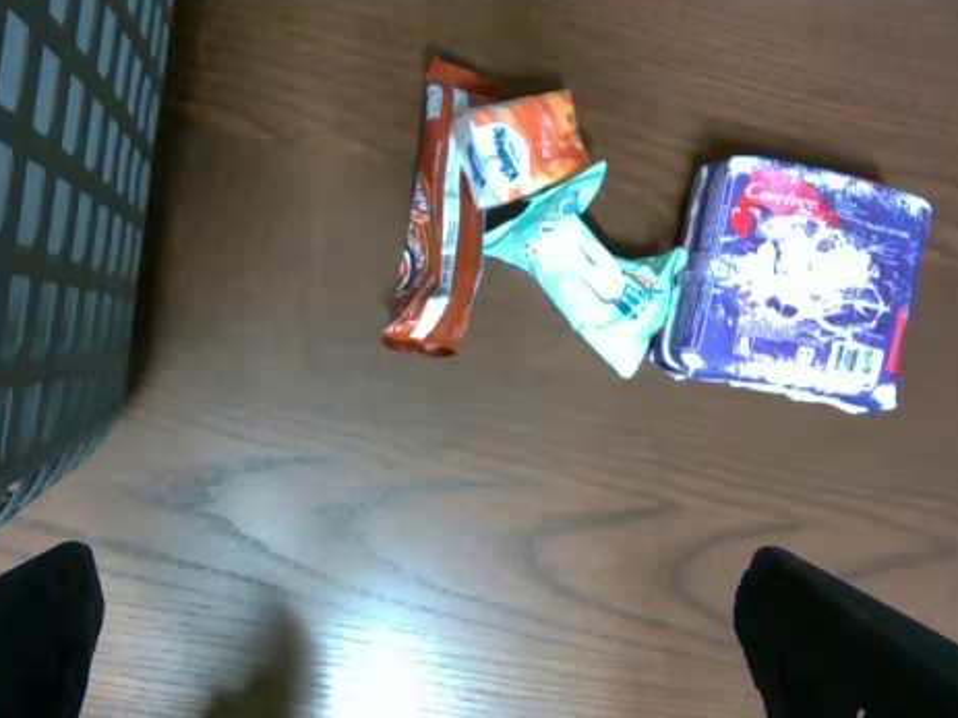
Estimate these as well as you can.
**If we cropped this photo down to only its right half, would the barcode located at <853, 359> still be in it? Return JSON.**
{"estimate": "yes"}

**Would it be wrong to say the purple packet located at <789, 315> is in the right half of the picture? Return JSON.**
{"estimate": "no"}

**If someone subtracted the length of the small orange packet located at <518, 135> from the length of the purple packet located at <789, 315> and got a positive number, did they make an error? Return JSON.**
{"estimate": "no"}

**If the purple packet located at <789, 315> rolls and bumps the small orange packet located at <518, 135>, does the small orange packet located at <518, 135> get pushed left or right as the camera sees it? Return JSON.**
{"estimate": "left"}

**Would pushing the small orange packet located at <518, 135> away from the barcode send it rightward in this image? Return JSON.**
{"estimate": "no"}

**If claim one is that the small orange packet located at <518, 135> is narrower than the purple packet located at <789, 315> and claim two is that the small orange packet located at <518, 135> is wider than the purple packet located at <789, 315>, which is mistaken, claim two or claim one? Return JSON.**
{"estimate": "claim two"}

